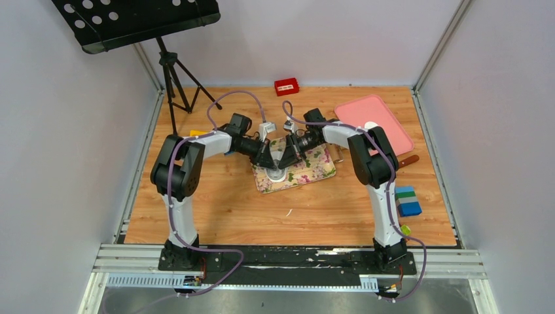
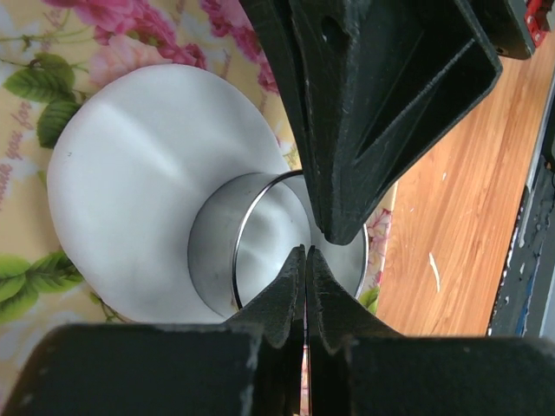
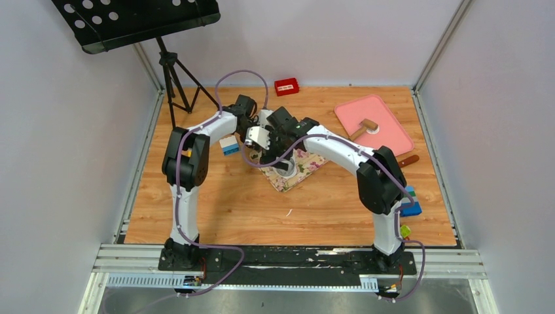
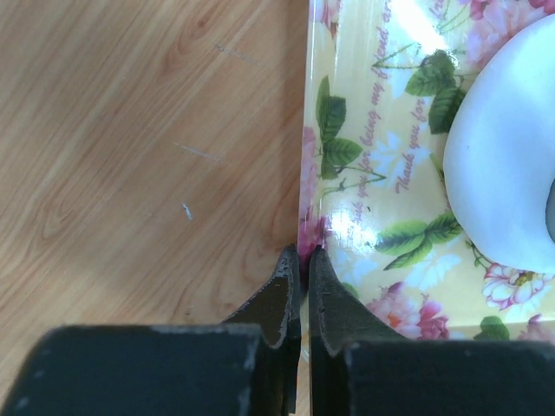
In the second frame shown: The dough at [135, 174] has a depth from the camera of 13.0 cm.
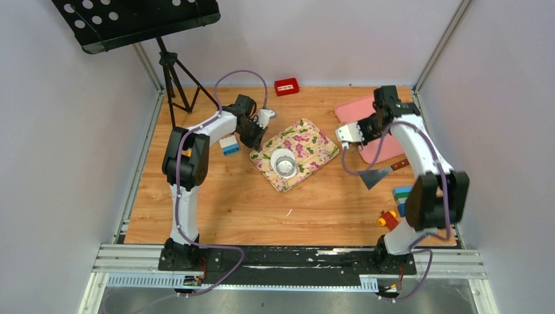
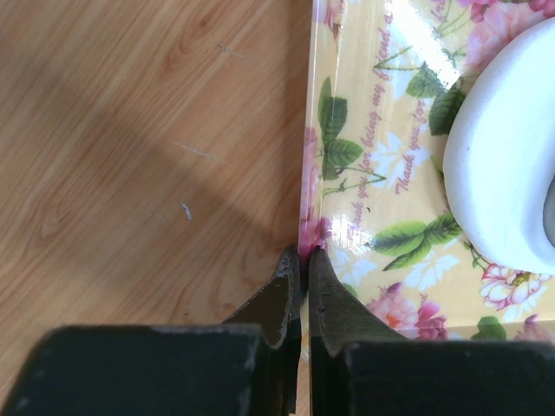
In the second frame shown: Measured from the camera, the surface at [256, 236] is 16.6 cm away.
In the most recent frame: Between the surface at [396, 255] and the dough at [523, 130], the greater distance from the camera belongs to the surface at [396, 255].
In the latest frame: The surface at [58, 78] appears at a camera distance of 12.2 cm.
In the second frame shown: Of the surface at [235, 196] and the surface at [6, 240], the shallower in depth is the surface at [6, 240].
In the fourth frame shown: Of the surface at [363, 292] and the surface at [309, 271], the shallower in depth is the surface at [309, 271].
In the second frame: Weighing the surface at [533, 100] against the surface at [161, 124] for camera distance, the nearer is the surface at [161, 124].
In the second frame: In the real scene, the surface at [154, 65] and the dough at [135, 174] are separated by 4.4 cm, point to point.
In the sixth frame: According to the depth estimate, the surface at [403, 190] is 14.2 cm from the camera.
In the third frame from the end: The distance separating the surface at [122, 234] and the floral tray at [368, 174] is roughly 9.5 cm.
